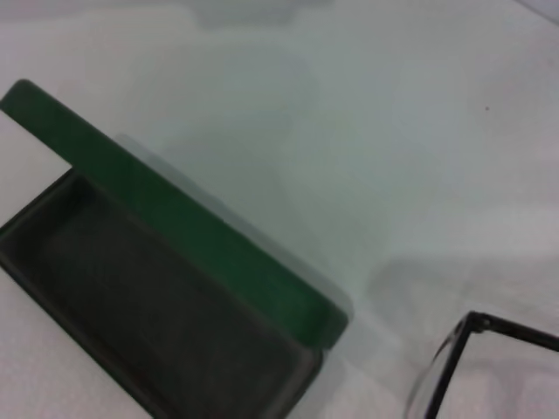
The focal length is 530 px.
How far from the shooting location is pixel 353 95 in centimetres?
30.4

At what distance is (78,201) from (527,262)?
22.7 cm

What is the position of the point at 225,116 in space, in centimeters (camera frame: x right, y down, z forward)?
(-3.4, -5.4, 30.1)

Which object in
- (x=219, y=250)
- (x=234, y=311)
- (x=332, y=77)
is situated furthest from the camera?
(x=332, y=77)

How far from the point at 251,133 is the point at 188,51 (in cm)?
7.5

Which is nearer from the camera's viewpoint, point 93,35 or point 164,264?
point 164,264

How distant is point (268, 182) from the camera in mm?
279

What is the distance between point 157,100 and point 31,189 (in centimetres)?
8.4

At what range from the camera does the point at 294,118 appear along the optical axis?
29.8 cm

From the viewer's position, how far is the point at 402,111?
29.7cm

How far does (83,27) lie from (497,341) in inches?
11.80

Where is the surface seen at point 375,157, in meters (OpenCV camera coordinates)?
(0.048, -0.029, 0.283)

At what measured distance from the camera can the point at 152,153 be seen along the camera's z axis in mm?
291

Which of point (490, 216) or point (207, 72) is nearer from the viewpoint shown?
point (490, 216)

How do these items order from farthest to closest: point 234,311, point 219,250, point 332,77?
point 332,77
point 234,311
point 219,250

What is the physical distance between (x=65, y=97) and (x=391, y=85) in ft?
0.623

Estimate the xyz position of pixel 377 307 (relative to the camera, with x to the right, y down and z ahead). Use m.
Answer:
(0.043, 0.045, 0.246)

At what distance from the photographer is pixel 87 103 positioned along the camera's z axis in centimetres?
30.8

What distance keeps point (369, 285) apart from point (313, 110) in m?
0.108

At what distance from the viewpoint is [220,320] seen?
24.8 cm

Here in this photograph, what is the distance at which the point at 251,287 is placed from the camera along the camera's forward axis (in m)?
0.177

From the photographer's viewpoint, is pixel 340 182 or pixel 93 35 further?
pixel 93 35

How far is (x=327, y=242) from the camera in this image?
262mm
